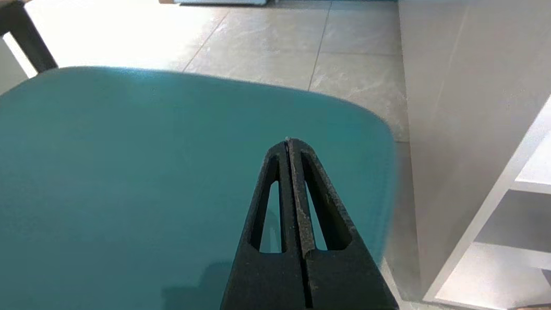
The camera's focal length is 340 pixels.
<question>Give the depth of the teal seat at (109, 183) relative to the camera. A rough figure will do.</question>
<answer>246 millimetres.</answer>
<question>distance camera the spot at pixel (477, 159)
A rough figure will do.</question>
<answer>504 millimetres.</answer>
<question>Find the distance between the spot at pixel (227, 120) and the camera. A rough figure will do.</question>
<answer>298 millimetres.</answer>
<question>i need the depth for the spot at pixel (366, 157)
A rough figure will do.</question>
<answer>262 millimetres.</answer>
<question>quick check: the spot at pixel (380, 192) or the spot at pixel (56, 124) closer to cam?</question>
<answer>The spot at pixel (380, 192).</answer>
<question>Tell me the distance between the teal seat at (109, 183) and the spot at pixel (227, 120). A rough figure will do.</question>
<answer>110 millimetres.</answer>
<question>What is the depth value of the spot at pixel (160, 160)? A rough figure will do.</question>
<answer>261 millimetres.</answer>
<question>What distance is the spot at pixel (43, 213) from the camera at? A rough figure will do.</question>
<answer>228 millimetres.</answer>
